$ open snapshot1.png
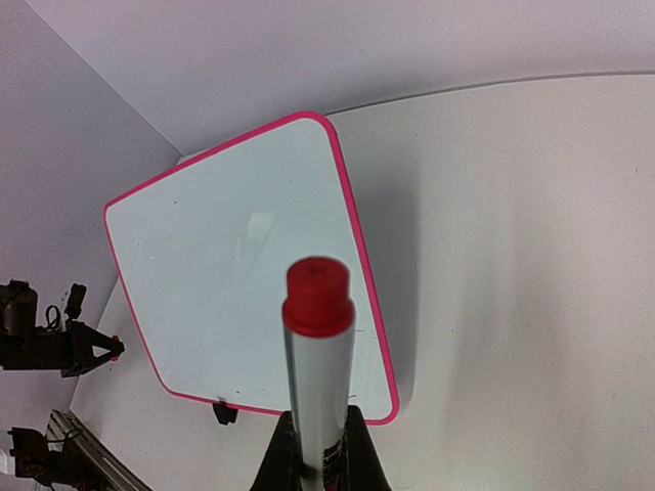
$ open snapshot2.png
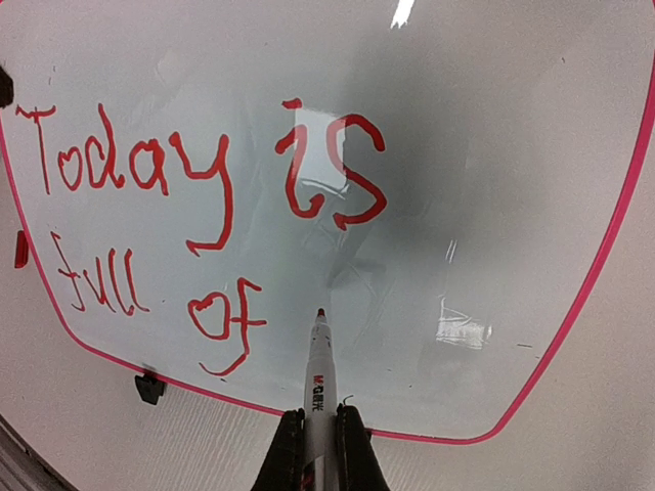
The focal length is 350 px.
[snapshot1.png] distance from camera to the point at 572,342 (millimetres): 262
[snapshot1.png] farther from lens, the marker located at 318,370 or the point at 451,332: point at 451,332
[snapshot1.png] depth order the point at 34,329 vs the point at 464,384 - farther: point at 34,329
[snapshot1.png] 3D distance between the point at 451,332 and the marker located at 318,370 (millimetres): 312
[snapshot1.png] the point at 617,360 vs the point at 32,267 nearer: point at 617,360
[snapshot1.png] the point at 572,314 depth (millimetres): 275
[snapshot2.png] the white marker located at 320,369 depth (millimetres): 121
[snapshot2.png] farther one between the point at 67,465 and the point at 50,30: point at 67,465
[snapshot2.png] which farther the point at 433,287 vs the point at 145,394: point at 145,394
